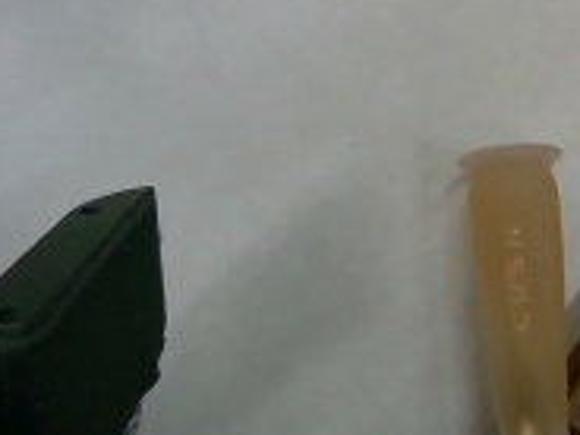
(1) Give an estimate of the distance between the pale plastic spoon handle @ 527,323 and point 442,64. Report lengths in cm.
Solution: 6.0 cm
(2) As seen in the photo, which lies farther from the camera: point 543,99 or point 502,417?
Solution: point 543,99
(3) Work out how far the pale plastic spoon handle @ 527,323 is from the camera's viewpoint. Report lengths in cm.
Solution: 12.7 cm
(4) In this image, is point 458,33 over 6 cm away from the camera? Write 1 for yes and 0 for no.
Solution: 1
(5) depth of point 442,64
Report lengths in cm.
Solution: 15.0 cm
